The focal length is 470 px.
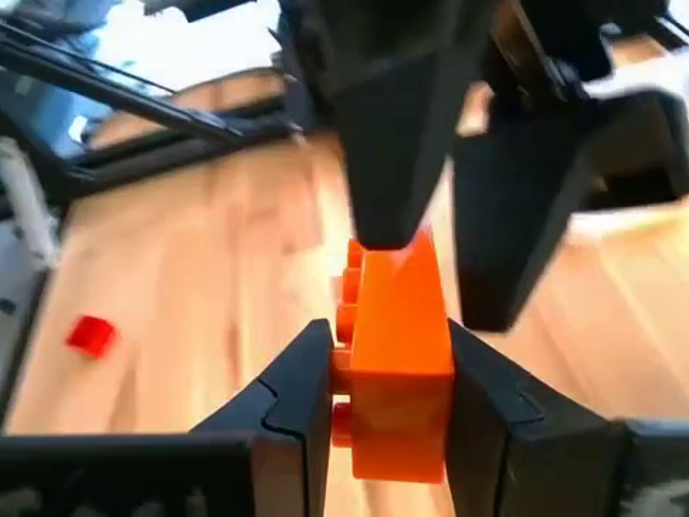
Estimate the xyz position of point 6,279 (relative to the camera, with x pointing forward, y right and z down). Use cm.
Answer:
(181.3, -134.7, 8.3)

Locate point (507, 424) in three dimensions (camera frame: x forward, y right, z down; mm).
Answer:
(62, 22, 22)

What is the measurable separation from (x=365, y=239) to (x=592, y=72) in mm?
102

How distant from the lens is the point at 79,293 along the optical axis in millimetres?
493

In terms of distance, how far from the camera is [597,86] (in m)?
0.143

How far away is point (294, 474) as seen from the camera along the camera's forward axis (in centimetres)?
5.7

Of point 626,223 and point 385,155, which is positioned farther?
point 626,223

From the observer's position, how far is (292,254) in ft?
1.506

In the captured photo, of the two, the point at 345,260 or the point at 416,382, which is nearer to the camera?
the point at 416,382

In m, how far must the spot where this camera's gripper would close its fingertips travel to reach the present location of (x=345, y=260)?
0.332

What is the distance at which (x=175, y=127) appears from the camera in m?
0.534

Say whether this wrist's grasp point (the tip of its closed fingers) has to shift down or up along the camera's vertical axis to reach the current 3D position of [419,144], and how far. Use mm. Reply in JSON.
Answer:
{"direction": "up", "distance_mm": 40}

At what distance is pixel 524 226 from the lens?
12.0 centimetres

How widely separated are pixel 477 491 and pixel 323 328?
43mm

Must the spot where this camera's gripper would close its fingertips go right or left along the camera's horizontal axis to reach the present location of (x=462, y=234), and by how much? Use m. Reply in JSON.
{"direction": "right", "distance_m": 0.025}

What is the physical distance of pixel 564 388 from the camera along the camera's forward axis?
1.083ft

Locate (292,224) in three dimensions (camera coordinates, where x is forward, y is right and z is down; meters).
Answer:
(0.485, -0.055, -0.035)

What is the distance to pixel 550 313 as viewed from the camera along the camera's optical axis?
0.365 m

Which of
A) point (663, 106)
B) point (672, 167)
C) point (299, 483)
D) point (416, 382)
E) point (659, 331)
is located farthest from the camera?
point (659, 331)

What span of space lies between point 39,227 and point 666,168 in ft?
1.953

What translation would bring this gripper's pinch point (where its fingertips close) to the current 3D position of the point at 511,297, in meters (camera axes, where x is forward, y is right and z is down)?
(0.003, 0.032, -0.009)

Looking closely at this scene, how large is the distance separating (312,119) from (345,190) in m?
0.113

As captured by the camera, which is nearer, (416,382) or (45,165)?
(416,382)

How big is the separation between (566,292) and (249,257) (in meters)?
0.291

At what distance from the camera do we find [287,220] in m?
0.489

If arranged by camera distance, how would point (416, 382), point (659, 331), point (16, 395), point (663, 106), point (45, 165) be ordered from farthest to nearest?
1. point (45, 165)
2. point (16, 395)
3. point (659, 331)
4. point (663, 106)
5. point (416, 382)

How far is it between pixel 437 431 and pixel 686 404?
1.015 ft
